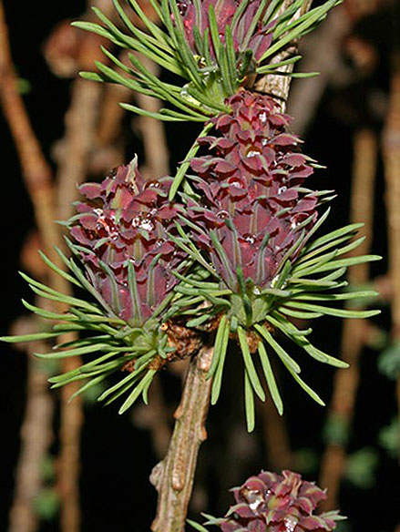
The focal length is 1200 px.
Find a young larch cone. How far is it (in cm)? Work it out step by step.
Position in the image: (252, 191)
Edge pixels: (251, 279), (252, 93)
Span in the image = √((252 - 251)² + (279 - 93)²) = 186 px
Physical span ≈ 2.5 cm
Depth = focal length × physical span / span in the image = 1200 × 2.5 / 186 = 16.1 cm
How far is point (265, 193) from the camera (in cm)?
16.1
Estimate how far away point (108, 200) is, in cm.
16.9
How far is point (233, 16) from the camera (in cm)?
16.4
